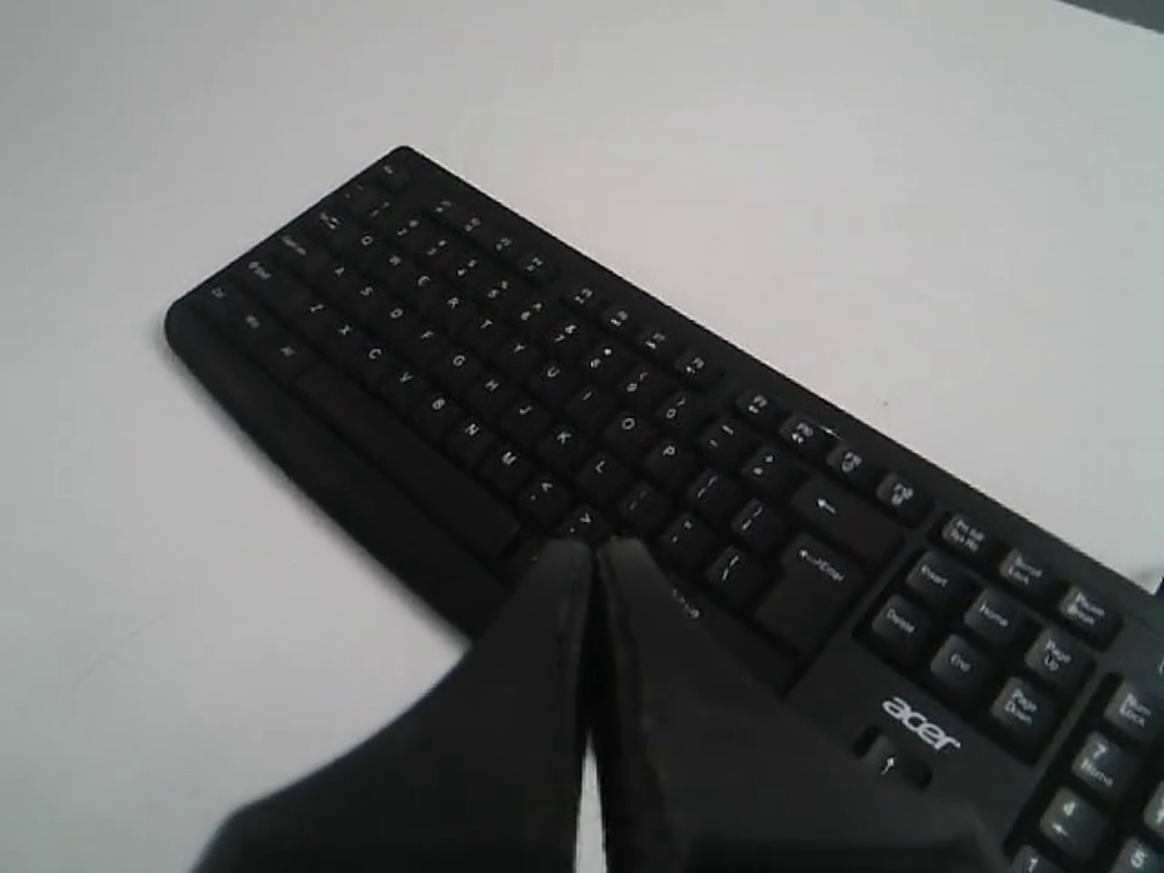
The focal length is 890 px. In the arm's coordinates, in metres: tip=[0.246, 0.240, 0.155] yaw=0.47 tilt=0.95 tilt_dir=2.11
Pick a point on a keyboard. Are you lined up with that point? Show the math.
Keyboard: at (462, 386)
Spot straight below the gripper: (626, 844)
Error right in the image ≈ -0.059 m
Error up in the image ≈ 0.153 m
Image right, in the arm's axes = (cos(yaw), sin(yaw)) = (cos(0.47), sin(0.47)) = (0.892, 0.453)
Image up, in the arm's axes = (-sin(yaw), cos(yaw)) = (-0.453, 0.892)
Move = error right · image right + error up · image up = -0.059 · (0.892, 0.453) + 0.153 · (-0.453, 0.892) = (-0.122, 0.110) m
Target = tip + move = (0.246, 0.240) + (-0.122, 0.110) = (0.124, 0.350) m
Length of the move = √((-0.122)² + 0.110²) = 0.164 m
Lined up (within 0.02 m)? 0.164 ≥ 0.02, so no
